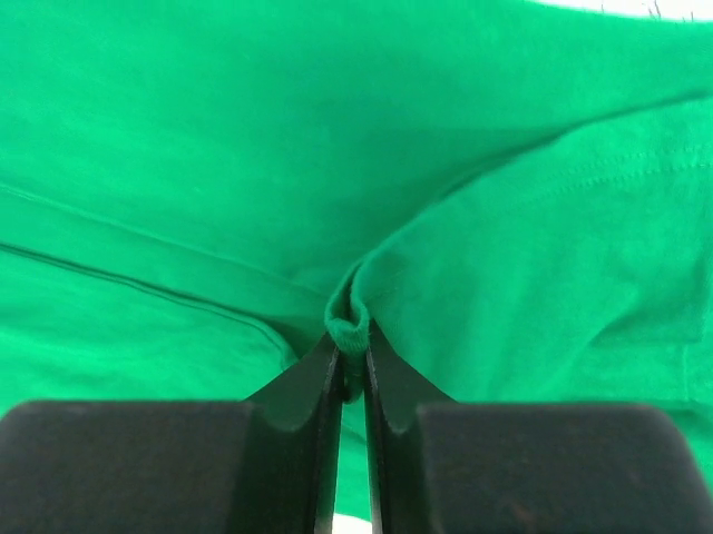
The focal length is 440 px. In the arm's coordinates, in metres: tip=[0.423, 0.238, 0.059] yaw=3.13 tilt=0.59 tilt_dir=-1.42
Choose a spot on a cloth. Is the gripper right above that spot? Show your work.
Cloth: at (479, 175)
Spot straight below the gripper: (352, 328)
Gap right in the picture ≈ 0.044 m
Gap up in the picture ≈ 0.049 m
Picture right, in the arm's axes = (cos(yaw), sin(yaw)) = (cos(3.13), sin(3.13)) = (-1.000, 0.012)
Picture up, in the arm's axes = (-sin(yaw), cos(yaw)) = (-0.012, -1.000)
Move = gap right · picture right + gap up · picture up = 0.044 · (-1.000, 0.012) + 0.049 · (-0.012, -1.000) = (-0.045, -0.048) m
New position = tip + move = (0.423, 0.238) + (-0.045, -0.048) = (0.378, 0.190) m
Length of the move = √((-0.045)² + (-0.048)²) = 0.066 m
Lined up (within 0.02 m)? 0.066 ≥ 0.02, so no
